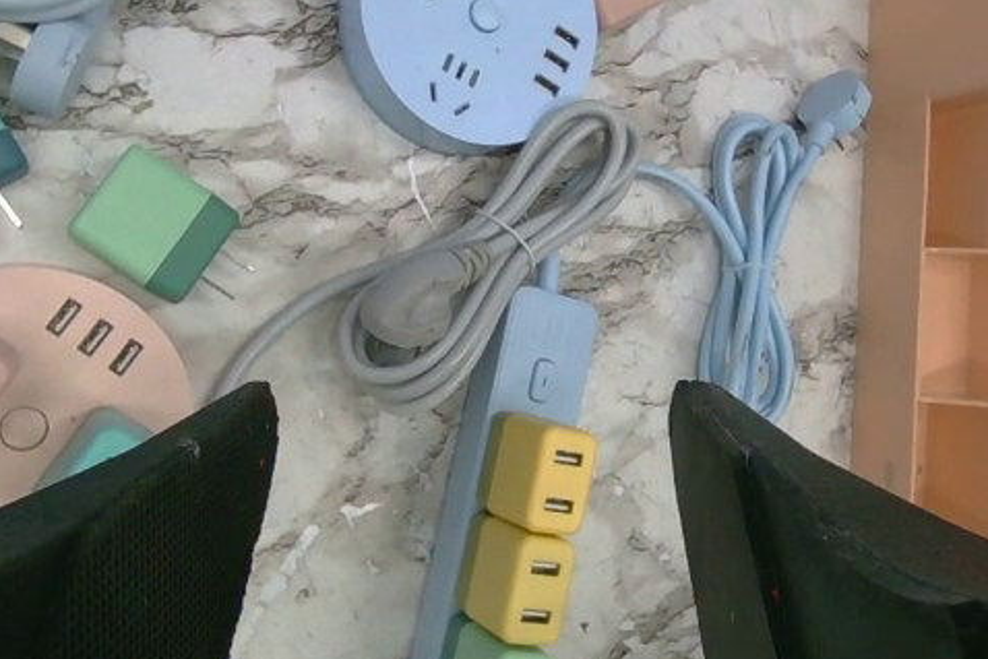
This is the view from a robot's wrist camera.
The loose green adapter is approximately 4.5 cm in width.
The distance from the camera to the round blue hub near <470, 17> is 36.7 cm.
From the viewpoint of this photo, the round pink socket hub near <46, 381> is 29.7 cm away.
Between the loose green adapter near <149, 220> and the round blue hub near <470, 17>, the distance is 15.0 cm.
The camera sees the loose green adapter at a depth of 31.4 cm.
